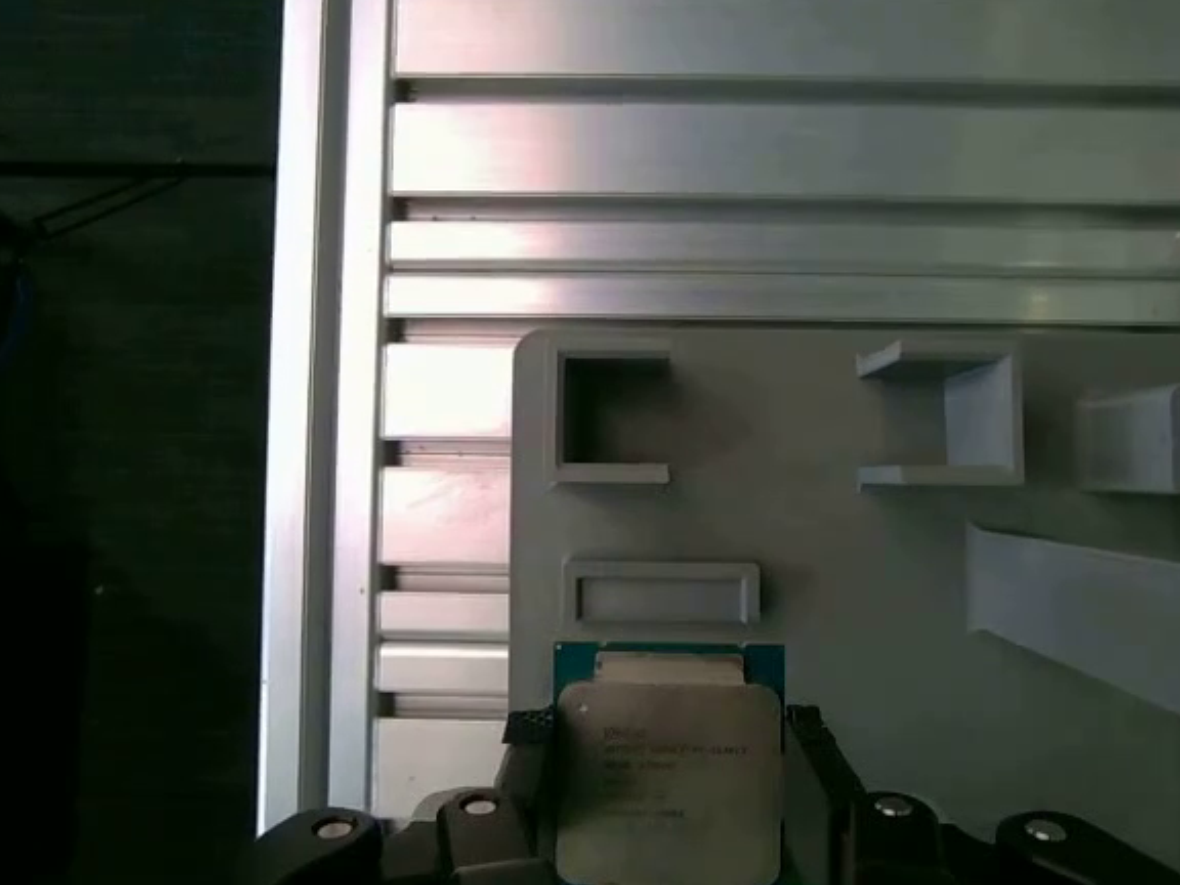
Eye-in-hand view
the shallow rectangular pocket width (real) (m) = 0.02
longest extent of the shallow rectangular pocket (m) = 0.06
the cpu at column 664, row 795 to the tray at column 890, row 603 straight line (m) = 0.12
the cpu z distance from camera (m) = 0.15
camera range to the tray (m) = 0.25
